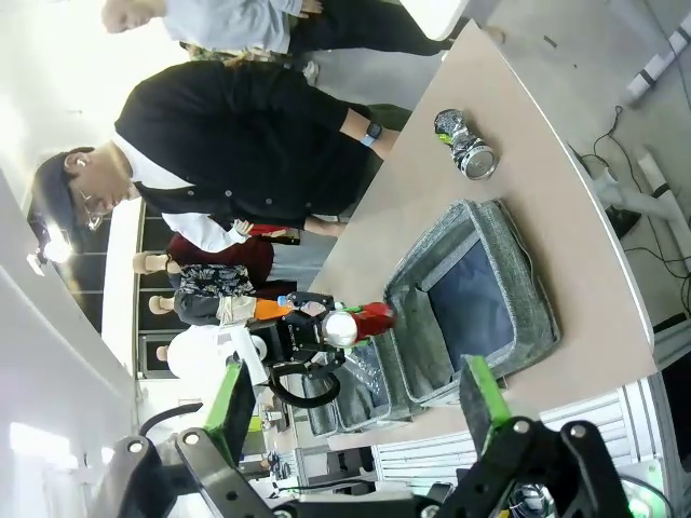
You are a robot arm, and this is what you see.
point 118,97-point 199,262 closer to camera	point 199,262
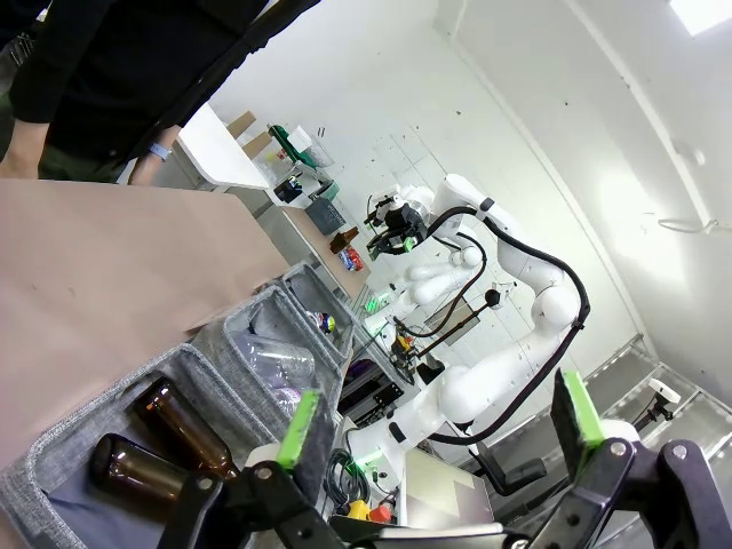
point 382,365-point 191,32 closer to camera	point 191,32
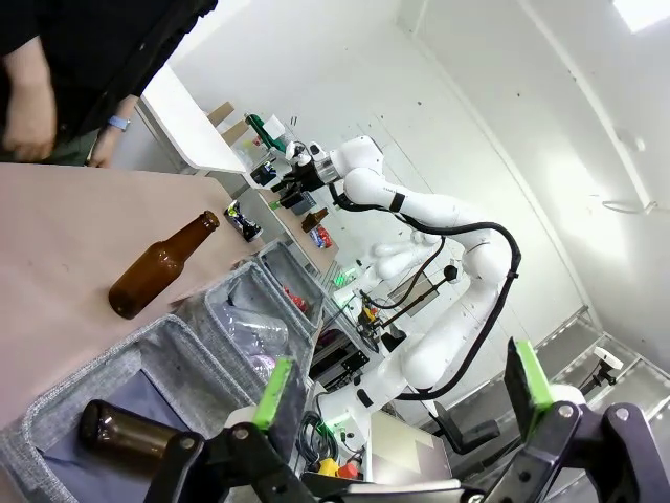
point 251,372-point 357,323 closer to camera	point 251,372
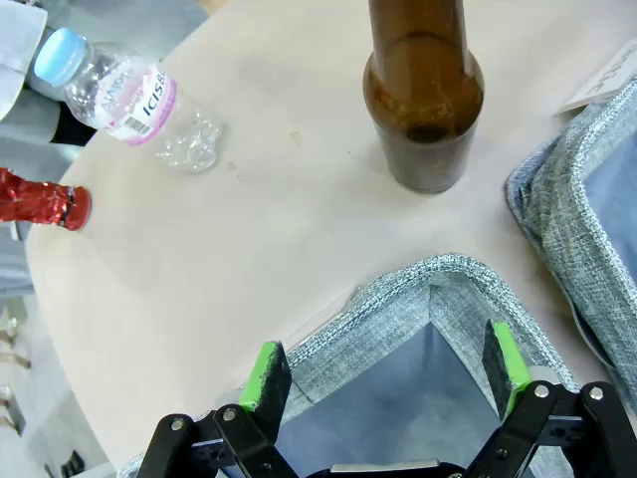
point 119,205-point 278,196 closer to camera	point 278,196
